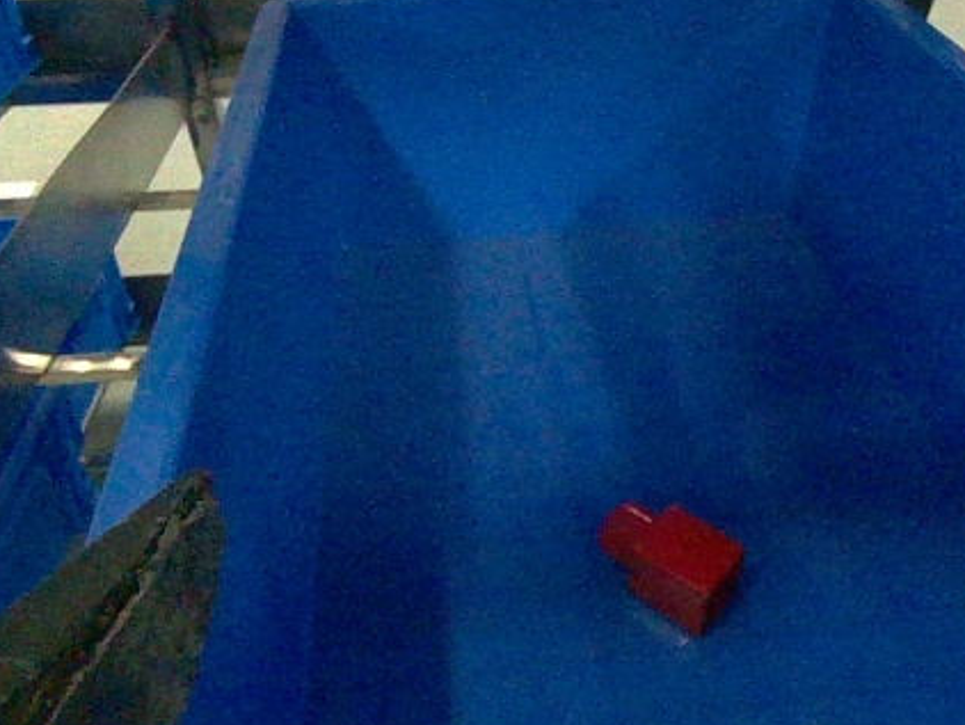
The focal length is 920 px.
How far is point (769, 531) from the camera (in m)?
0.43
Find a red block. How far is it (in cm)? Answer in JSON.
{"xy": [678, 561], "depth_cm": 37.5}
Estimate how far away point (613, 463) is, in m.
0.47
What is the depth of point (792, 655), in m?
0.38
